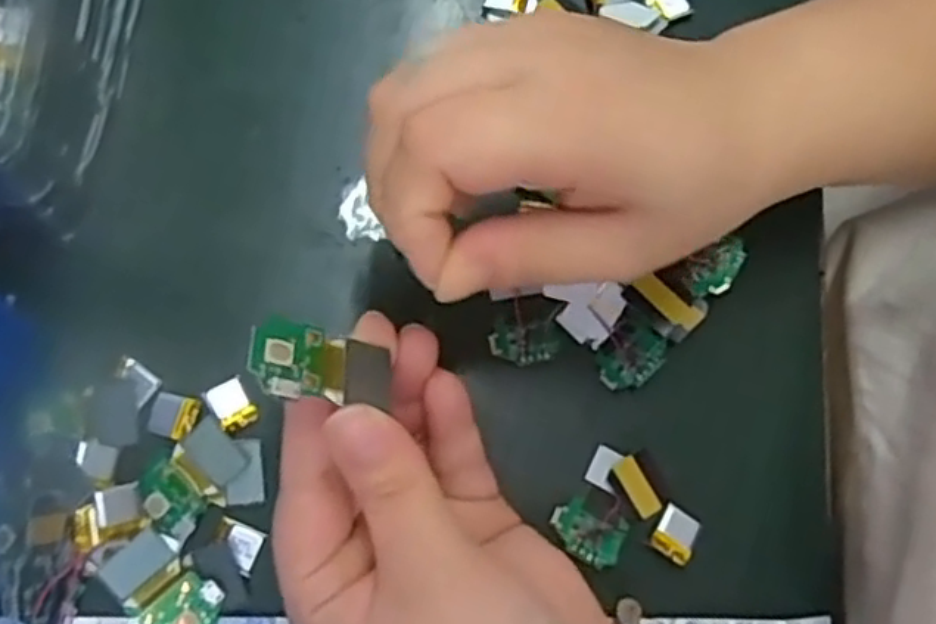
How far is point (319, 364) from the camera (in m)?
0.23
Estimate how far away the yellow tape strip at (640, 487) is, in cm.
31.2
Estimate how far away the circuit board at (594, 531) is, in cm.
30.5
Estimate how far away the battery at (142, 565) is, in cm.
28.5
